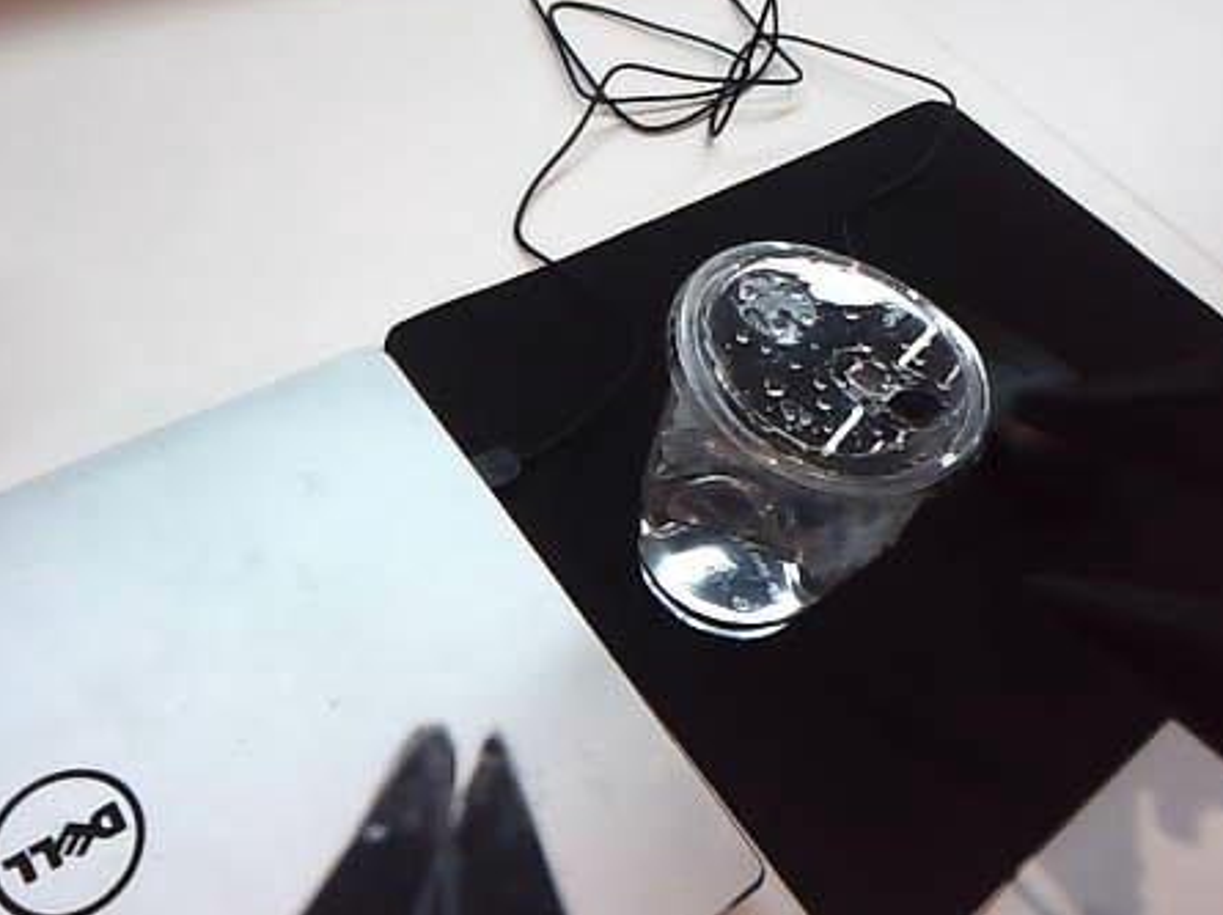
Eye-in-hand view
The cup @ (825, 408) appears at a camera distance of 36 cm.
The actual length of the cup @ (825, 408) is close to 13 cm.
The real width of the cup @ (825, 408) is roughly 9 cm.
The segment joining the cup @ (825, 408) and the laptop @ (111, 702) has a length of 22 cm.
From the viewpoint of this photo, the laptop @ (111, 702) is 37 cm away.
